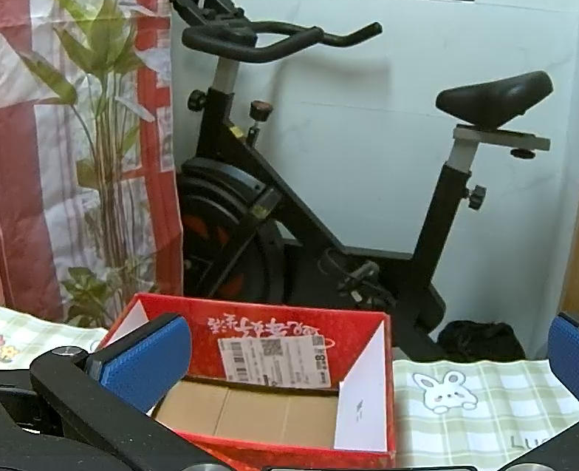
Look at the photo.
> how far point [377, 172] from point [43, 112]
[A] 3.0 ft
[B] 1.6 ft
A
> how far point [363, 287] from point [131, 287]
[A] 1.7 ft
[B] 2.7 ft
A
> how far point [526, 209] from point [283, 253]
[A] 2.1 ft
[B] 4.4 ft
A
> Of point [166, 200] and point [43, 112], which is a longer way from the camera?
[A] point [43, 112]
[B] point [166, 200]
B
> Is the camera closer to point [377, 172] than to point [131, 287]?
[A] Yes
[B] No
B
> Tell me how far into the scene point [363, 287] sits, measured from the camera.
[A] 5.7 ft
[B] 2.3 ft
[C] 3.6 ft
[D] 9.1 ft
C
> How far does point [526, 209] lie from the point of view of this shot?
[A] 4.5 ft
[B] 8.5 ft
A
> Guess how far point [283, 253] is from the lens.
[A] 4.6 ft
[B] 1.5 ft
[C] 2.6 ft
A
